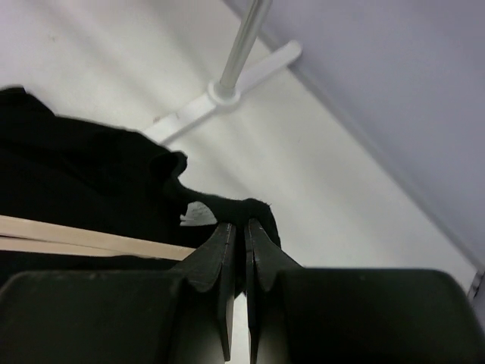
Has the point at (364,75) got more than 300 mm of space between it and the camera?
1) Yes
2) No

1) Yes

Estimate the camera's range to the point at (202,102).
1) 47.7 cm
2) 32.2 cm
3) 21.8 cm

1) 47.7 cm

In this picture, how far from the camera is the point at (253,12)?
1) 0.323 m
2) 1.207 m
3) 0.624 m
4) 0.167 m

1) 0.323 m

